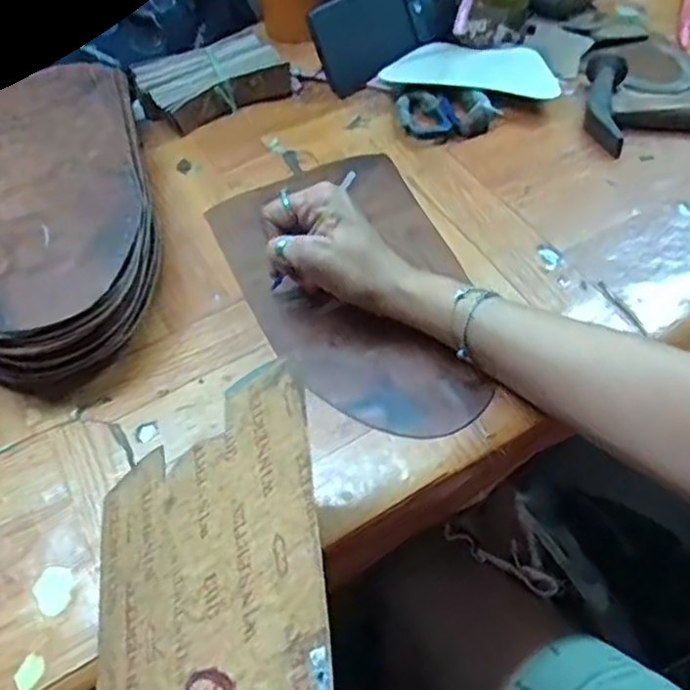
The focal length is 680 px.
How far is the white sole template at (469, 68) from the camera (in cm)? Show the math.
Endpoints: (380, 71), (560, 90)
True size ≈ 16.7 cm
Apparent size = sqrt((560 - 380)^2 + (90 - 71)^2) = 181 px
Distance = focal length * true size / apparent size = 680 * 16.7 / 181 = 62.7 cm
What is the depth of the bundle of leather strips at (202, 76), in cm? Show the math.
Endpoints: (141, 106), (285, 60)
True size ≈ 14.6 cm
Apparent size = sqrt((285 - 141)^2 + (106 - 60)^2) = 151 px
Distance = focal length * true size / apparent size = 680 * 14.6 / 151 = 65.7 cm
